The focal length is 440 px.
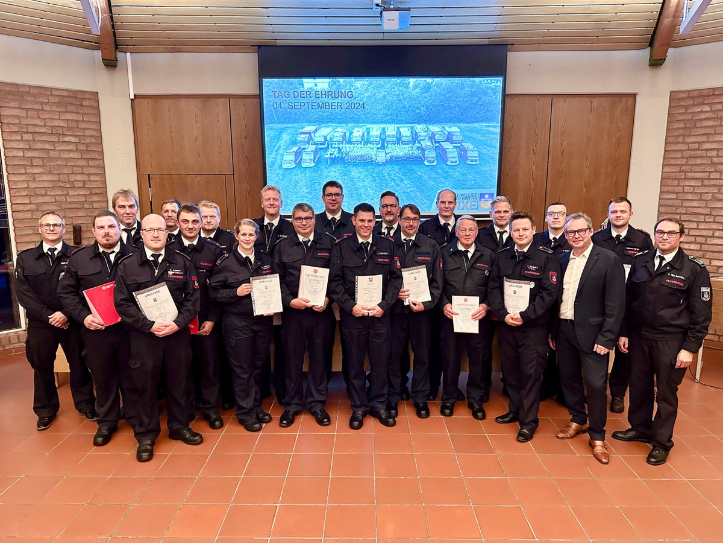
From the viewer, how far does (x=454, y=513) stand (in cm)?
278

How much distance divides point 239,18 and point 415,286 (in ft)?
14.7

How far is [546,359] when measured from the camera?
11.7 ft

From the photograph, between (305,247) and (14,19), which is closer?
(305,247)

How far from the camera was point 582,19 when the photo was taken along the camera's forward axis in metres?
5.76

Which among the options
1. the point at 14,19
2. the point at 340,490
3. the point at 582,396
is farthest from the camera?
the point at 14,19

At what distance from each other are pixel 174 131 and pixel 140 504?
16.9 ft

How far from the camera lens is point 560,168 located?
6441mm

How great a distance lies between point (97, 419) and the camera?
380 centimetres

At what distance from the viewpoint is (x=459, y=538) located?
101 inches

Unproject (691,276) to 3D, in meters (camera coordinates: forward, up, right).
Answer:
(3.12, -0.03, 2.34)

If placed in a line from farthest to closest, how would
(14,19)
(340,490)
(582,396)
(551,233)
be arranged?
(14,19), (551,233), (582,396), (340,490)

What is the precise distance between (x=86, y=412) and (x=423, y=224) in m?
3.76

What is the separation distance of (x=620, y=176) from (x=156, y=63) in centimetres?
689

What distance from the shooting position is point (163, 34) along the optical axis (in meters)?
5.95

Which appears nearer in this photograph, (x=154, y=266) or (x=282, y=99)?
(x=154, y=266)

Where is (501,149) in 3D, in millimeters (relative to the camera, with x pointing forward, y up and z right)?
(6355, 1751, 2021)

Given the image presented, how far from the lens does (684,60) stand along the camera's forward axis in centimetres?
602

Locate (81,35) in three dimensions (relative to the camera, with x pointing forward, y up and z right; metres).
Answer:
(5.89, 3.15, -3.75)

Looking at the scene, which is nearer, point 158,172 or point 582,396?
point 582,396

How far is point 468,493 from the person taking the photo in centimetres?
297

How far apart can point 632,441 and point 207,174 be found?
605 centimetres

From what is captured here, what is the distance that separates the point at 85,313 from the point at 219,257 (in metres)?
1.08
